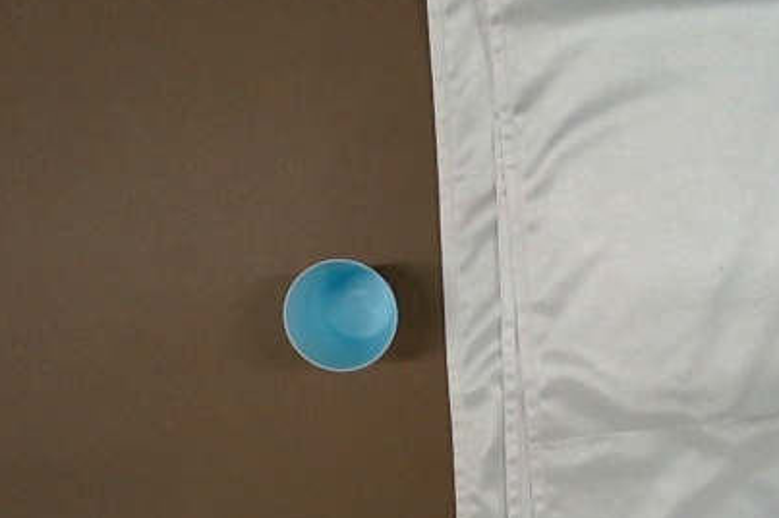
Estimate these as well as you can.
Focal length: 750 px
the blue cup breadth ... 8.7 centimeters
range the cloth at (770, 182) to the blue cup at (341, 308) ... 34.6 centimeters
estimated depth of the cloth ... 57.6 centimeters
